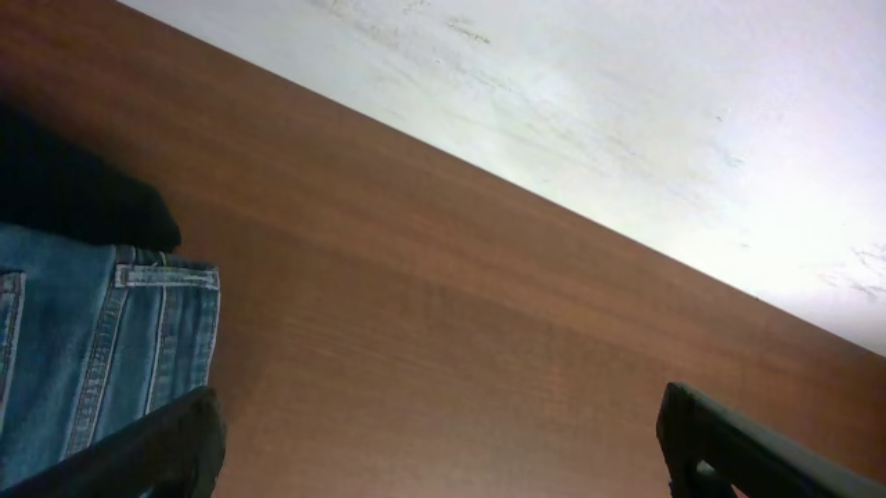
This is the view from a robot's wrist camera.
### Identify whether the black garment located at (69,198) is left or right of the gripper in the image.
That's left.

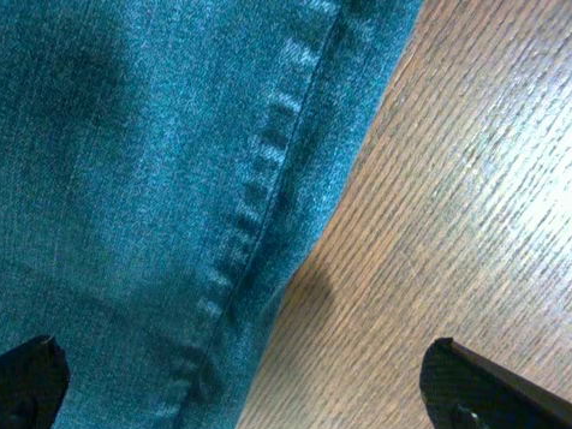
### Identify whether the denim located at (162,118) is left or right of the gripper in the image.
That's left.

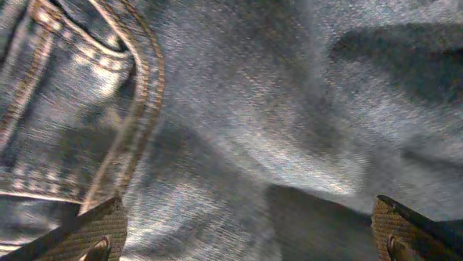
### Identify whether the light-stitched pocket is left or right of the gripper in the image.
That's left.

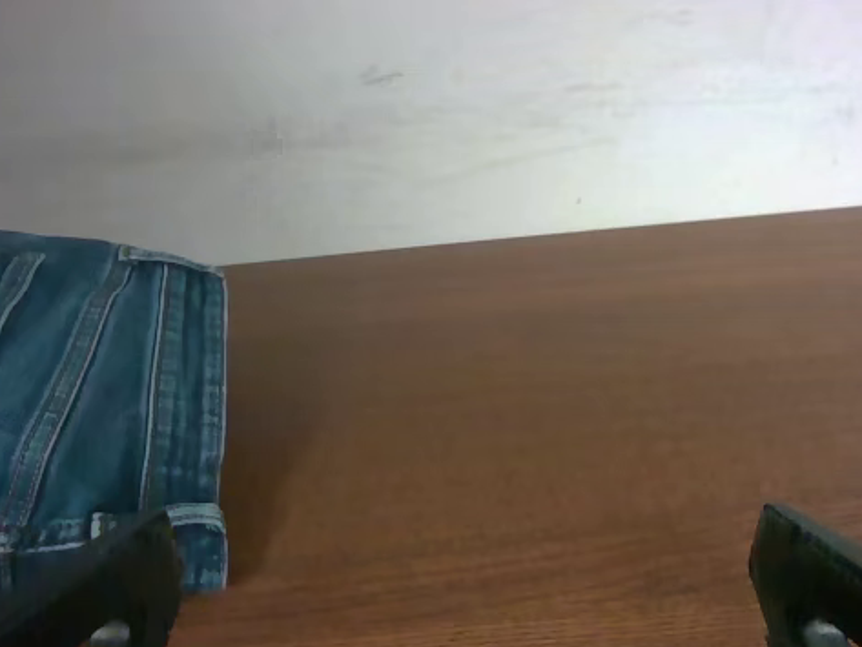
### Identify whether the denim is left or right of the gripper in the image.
That's left.

